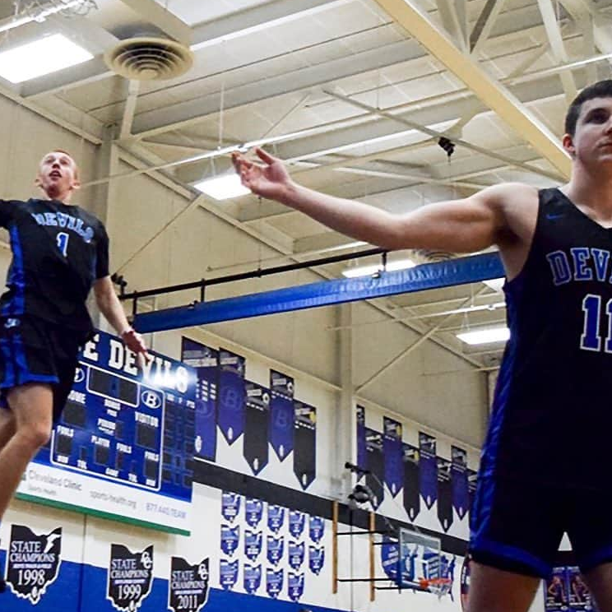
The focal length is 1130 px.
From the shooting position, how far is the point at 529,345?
259 centimetres

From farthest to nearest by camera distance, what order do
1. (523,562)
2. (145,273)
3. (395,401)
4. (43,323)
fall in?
(395,401), (145,273), (43,323), (523,562)

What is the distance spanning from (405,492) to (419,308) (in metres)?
3.28

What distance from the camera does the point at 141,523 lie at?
13331 mm

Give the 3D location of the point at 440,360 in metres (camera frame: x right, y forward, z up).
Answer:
(2.59, 21.68, -1.05)

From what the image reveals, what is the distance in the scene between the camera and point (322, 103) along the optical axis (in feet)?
45.8

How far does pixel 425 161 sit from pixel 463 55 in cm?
552

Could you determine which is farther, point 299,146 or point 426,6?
point 299,146

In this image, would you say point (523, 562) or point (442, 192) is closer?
point (523, 562)

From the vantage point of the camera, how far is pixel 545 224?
2620 millimetres

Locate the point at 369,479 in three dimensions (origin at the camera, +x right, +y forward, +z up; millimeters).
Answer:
(1041, 18395, -2825)

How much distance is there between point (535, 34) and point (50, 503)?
7351mm

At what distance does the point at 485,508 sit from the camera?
2.53 m

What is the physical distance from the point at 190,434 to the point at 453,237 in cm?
1192

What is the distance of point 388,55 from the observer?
12831 millimetres

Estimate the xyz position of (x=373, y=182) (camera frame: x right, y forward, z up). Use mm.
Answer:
(965, 16214, 1780)

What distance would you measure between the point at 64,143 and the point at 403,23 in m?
5.76

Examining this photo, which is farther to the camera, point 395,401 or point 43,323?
point 395,401

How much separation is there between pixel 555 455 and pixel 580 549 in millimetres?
220

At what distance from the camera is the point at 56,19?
978cm

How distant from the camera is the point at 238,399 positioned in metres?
15.9

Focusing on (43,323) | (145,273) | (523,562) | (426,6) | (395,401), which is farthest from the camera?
(395,401)

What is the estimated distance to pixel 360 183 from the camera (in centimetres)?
1622
